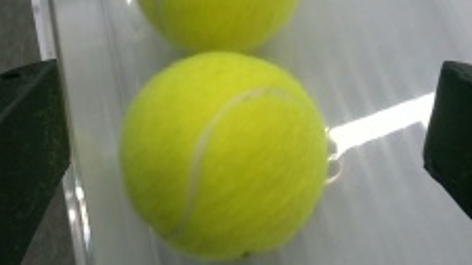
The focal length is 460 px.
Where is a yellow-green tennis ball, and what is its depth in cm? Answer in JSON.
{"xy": [223, 148], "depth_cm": 12.4}
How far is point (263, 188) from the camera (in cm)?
12.9
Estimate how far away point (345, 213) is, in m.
0.179
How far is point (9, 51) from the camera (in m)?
1.000
